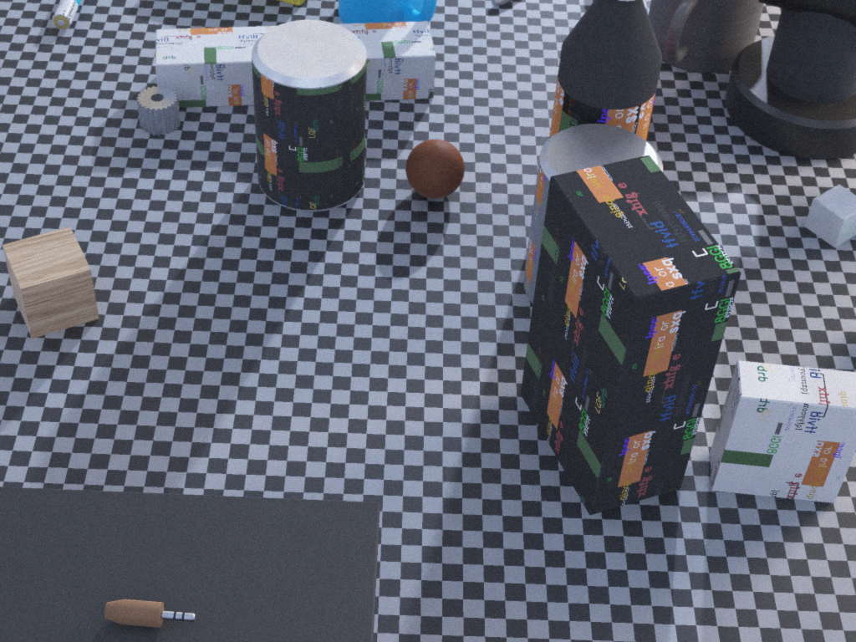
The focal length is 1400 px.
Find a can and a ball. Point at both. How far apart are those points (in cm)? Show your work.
Can: pixel (309, 114), depth: about 88.8 cm
Ball: pixel (435, 168), depth: about 93.8 cm
Gap across the image: about 8.5 cm
Depth gap = 93.8 - 88.8 = 5.0 cm
Total distance = sqrt(gap across the image^2 + depth gap^2) = sqrt(8.5^2 + 5.0^2) = 9.9 cm
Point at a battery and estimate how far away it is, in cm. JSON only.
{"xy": [65, 13], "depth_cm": 108.2}
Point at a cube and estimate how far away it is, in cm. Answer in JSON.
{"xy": [833, 216], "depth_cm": 93.6}
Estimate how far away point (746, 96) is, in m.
1.01
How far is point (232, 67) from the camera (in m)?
1.01
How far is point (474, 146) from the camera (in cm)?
101.0
